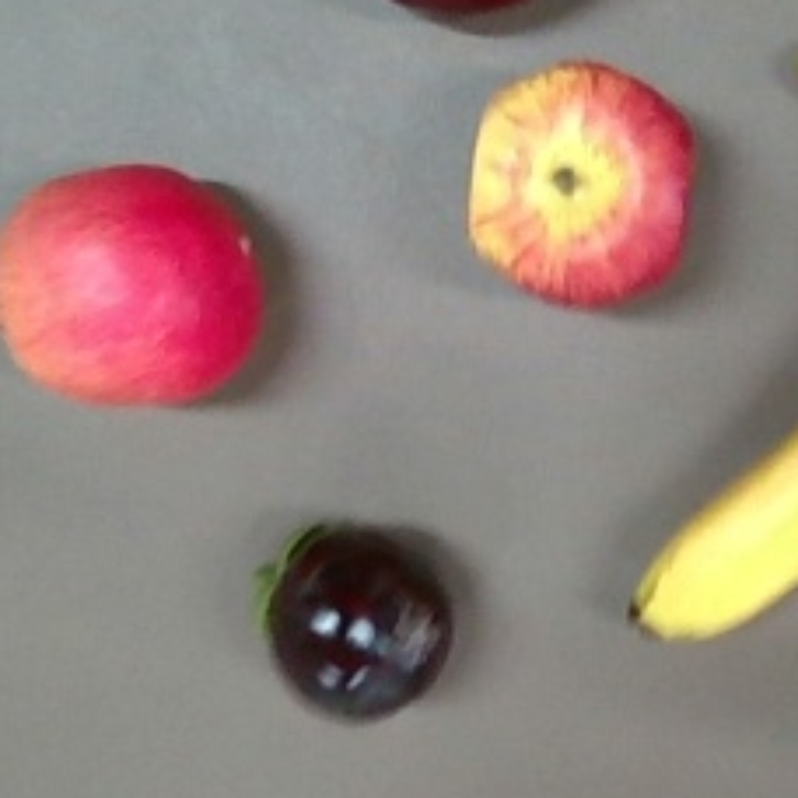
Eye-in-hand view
Were the photo printed and hung upside down on a wall, which of the apple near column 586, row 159 or the small dark fruit near column 358, row 621 would be seen nearer the floor?

the apple

Is the plain pinkish-red round fruit near column 124, row 281 lost if only the left half of the frame is kept?

no

Suppose a camera move to centre the apple is too small. Which side of centre will the apple still be on, right or left?

right

If this image were projected onto a thin translucent screen, which side of the plain pinkish-red round fruit near column 124, row 281 would the small dark fruit near column 358, row 621 seem to be on, right or left, to someone standing behind the screen?

left

Which side of the apple needs a block so the small dark fruit near column 358, row 621 can't slide sideways into it, left or right, from the camera's view?

left

